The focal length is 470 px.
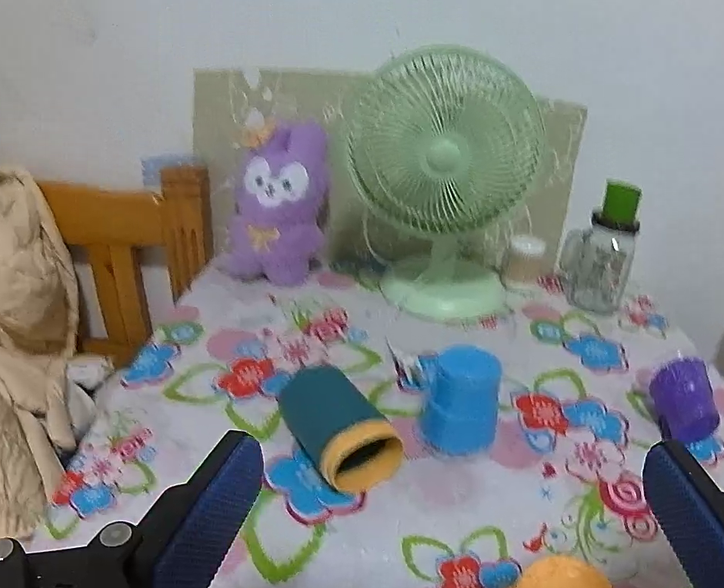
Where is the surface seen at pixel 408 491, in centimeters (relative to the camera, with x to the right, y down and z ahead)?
(3.2, 15.5, 34.8)

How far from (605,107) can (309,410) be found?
24.36 inches

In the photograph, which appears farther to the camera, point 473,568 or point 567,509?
point 567,509

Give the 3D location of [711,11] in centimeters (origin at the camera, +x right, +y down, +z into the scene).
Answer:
(54.8, -48.5, 51.6)

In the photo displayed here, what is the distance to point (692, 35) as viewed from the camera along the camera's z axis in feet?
1.784

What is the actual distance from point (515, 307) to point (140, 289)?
623 mm

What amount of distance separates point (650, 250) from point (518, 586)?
2.355ft

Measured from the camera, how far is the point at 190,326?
0.552 m

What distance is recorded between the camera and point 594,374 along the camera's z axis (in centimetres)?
49.0

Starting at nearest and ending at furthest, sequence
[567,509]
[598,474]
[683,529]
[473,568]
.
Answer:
[683,529] → [473,568] → [567,509] → [598,474]

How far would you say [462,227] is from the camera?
20.80 inches

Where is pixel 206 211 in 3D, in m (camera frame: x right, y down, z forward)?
(-0.245, -0.126, 0.703)

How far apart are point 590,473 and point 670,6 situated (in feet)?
2.313

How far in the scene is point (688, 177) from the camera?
0.654 metres

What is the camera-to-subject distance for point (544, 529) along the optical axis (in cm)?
30.7

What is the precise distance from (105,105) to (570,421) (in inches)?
31.76

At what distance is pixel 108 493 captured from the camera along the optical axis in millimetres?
321

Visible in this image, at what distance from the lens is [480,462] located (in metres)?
0.375

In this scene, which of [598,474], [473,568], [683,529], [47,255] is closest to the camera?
[683,529]

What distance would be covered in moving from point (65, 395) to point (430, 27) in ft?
2.471

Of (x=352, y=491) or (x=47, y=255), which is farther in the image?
(x=47, y=255)

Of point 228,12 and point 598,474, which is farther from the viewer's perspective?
point 228,12

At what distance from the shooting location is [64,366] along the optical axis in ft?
2.204
